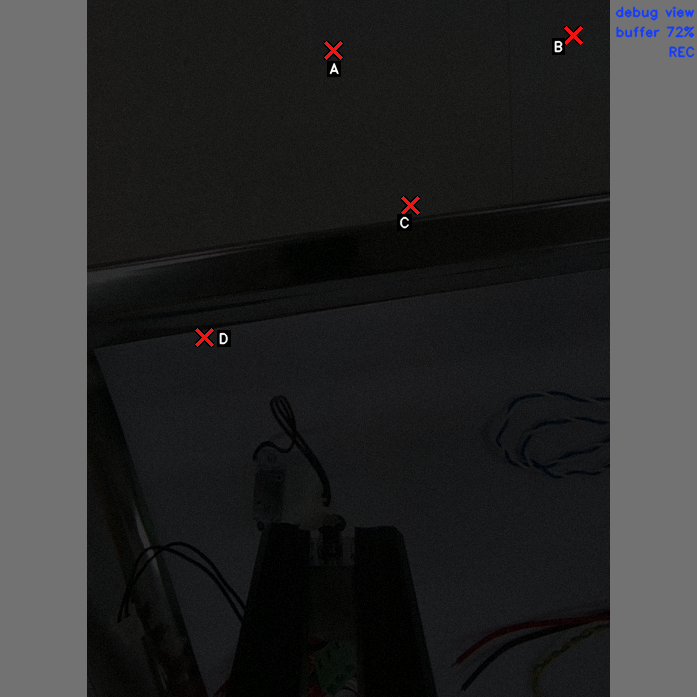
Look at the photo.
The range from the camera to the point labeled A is 12 cm.
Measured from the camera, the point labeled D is 14 cm away.
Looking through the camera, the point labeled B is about 12 cm away.
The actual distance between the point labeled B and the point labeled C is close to 6 cm.
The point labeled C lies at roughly 13 cm from the camera.
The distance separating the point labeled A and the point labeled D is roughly 9 cm.
